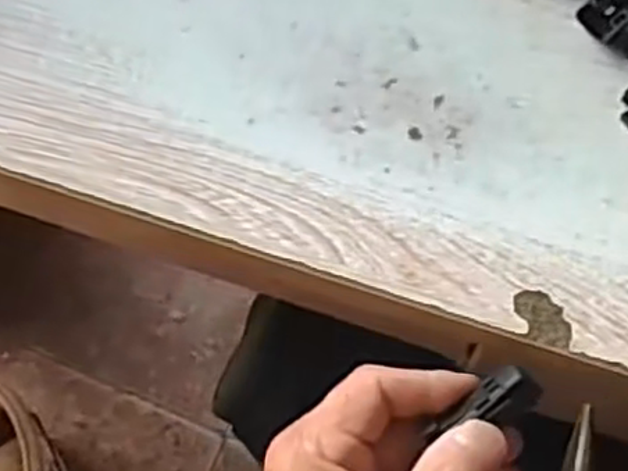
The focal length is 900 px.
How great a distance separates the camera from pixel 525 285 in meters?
0.38

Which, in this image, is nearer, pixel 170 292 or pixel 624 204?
pixel 624 204

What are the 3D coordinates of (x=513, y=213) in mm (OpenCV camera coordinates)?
(86, -10, 392)

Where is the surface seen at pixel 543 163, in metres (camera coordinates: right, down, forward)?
(0.102, -0.033, 0.401)

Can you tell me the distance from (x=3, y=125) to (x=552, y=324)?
0.26 meters

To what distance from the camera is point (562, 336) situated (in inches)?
14.66

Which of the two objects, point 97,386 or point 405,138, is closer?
point 405,138

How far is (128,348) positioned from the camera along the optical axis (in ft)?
3.69

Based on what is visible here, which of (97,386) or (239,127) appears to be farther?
(97,386)

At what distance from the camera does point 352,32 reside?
42.4cm

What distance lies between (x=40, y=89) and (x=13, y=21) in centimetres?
4.2

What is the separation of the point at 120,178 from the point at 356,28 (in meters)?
0.13

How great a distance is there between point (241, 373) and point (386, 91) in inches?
9.17

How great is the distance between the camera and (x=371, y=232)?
38.7 centimetres

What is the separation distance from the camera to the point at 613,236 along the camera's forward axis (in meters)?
0.39

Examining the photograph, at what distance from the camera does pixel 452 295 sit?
37.8cm

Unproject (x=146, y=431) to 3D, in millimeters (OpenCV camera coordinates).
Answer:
(-203, 234, 1096)

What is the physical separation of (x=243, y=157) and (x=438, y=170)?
0.09m

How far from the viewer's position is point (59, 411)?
1112 mm

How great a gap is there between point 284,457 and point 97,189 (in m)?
0.14

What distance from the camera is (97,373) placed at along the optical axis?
1.13m
